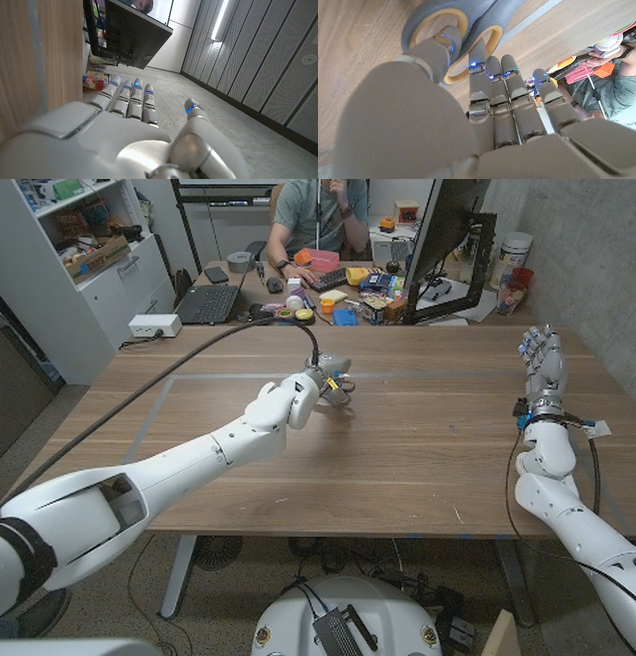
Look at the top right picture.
deeper object, pixel [323, 20] vs pixel [583, 24]: pixel [583, 24]
depth of pixel [336, 6] (cm): 11.7
pixel [611, 81] depth estimate (cm): 119.7
pixel [611, 81] ↔ pixel [323, 20] distance (cm): 147.2
closest between pixel [320, 167] and pixel [615, 95]: pixel [320, 167]
